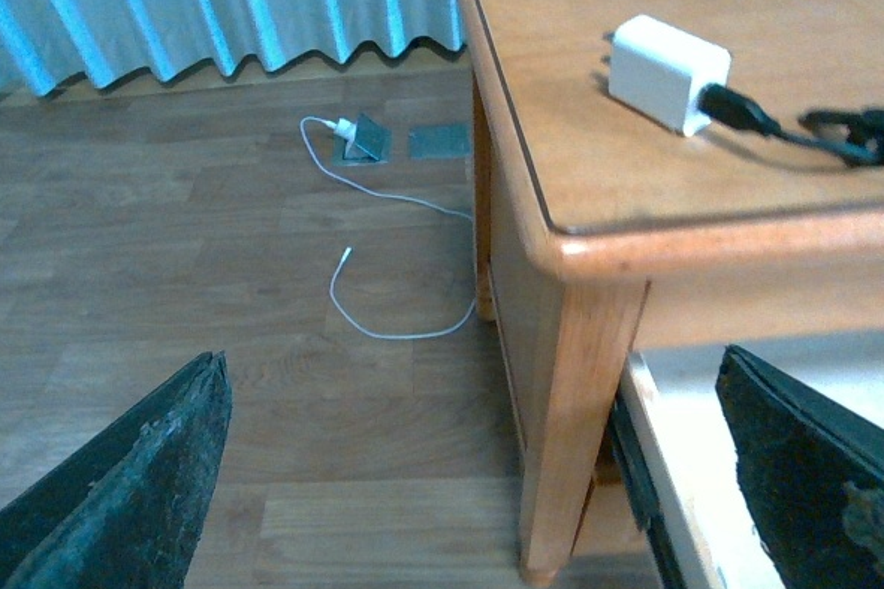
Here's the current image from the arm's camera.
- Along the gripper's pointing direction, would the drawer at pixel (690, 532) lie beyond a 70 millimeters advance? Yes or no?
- Yes
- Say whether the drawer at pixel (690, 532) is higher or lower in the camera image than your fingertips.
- Lower
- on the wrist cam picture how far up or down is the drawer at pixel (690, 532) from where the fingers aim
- Down 177 millimeters
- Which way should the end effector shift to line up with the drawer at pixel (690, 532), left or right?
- Right
